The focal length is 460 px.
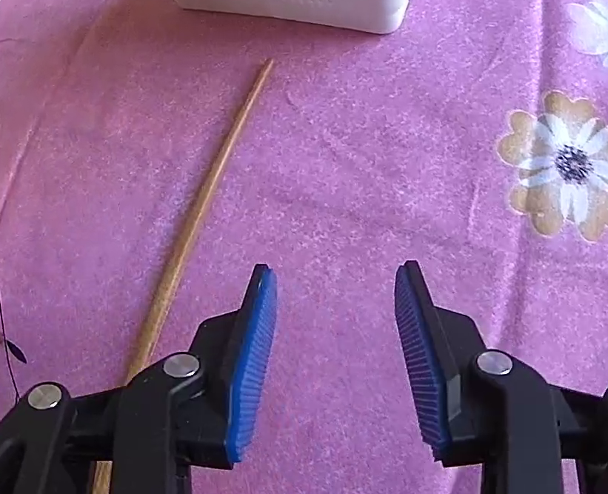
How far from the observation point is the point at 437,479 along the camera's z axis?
0.495 ft

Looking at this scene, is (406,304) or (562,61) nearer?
(406,304)

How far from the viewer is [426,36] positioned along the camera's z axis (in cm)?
18.8

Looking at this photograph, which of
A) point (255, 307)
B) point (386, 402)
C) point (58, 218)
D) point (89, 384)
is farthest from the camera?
point (58, 218)

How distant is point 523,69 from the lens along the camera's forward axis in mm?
173

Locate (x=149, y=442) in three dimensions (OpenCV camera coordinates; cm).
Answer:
(-2.4, 3.2, 6.5)

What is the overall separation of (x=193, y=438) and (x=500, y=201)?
14.3 cm

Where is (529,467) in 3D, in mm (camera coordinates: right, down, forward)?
(32, 34, 55)

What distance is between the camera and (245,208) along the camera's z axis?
0.19 m

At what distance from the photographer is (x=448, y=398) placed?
0.242 feet

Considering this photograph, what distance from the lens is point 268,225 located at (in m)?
0.19

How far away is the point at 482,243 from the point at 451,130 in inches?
1.91

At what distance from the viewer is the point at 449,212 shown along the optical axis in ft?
0.56

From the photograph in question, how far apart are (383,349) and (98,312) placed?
130mm

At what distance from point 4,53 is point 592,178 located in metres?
0.38

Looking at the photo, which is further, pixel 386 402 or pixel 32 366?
pixel 32 366

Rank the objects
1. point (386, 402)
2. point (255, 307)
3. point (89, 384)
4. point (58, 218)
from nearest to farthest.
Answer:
point (255, 307) < point (386, 402) < point (89, 384) < point (58, 218)

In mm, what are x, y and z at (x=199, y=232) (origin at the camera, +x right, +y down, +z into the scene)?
(-45, -6, 194)

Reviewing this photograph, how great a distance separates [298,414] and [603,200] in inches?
5.76

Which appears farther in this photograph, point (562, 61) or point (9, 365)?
point (9, 365)

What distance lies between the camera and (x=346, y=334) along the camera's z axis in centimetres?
17.1

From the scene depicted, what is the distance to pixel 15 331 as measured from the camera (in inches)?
8.27

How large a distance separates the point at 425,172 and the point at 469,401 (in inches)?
4.63
